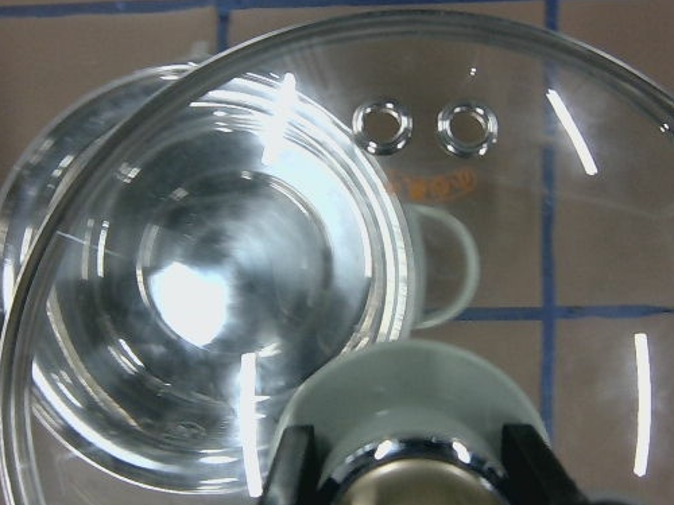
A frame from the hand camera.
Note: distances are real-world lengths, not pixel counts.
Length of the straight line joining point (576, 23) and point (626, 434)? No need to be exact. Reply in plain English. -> Close to 12 inches.
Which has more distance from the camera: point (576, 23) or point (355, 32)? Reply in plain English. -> Looks like point (576, 23).
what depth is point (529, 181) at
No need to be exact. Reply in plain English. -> Its depth is about 16 inches.
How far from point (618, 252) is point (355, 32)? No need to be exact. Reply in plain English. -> The distance is about 14 inches.
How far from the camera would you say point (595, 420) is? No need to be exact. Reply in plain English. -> Roughly 18 inches from the viewpoint.
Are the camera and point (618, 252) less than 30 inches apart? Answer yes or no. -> yes
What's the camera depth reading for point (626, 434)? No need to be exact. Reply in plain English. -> It's 18 inches away.
